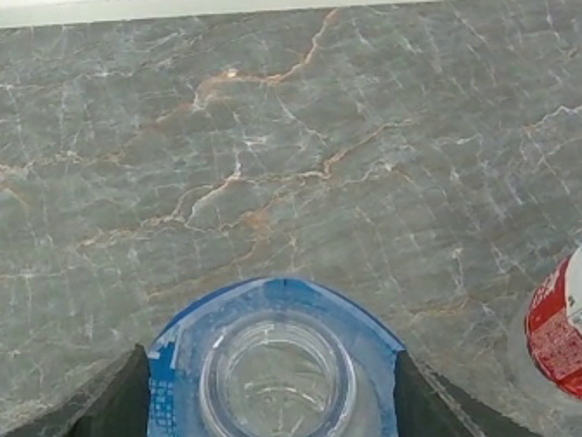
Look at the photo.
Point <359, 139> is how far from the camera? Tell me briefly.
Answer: Looking through the camera, point <359, 139> is about 378 millimetres away.
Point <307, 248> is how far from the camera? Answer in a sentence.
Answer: Seen from the camera, point <307, 248> lies at a depth of 351 millimetres.
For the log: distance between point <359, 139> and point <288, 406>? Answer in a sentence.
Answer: The vector from point <359, 139> to point <288, 406> has a length of 151 millimetres.
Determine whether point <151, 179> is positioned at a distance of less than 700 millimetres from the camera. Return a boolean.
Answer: true
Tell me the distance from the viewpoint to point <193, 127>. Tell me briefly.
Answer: Point <193, 127> appears at a camera distance of 381 millimetres.
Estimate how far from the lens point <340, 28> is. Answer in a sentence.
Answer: From the look of it, point <340, 28> is 408 millimetres from the camera.
